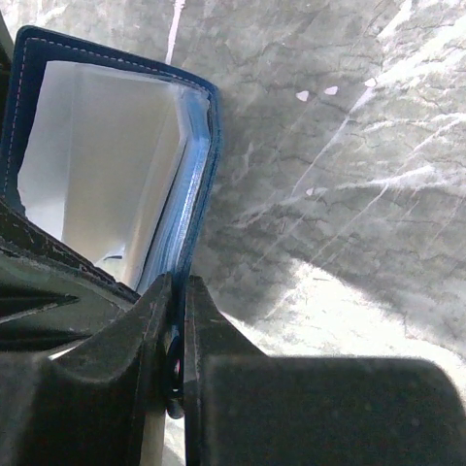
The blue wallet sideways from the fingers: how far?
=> That's 48 mm left.
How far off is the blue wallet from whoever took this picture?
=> That's 148 mm.
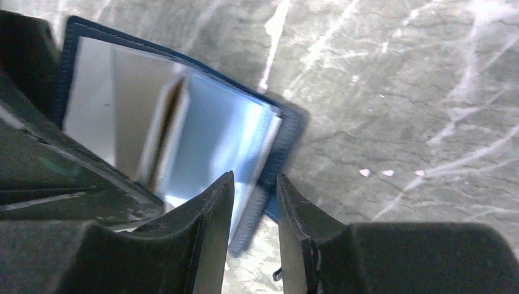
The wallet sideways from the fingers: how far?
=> That's 43 mm left.
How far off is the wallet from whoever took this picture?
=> That's 147 mm.
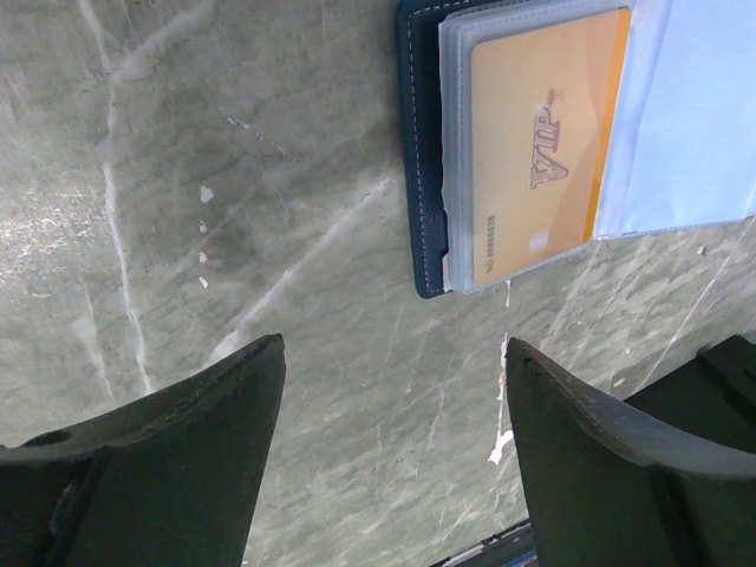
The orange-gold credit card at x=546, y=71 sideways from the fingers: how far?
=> That's 44 mm right.
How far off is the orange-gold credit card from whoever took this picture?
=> That's 147 mm.
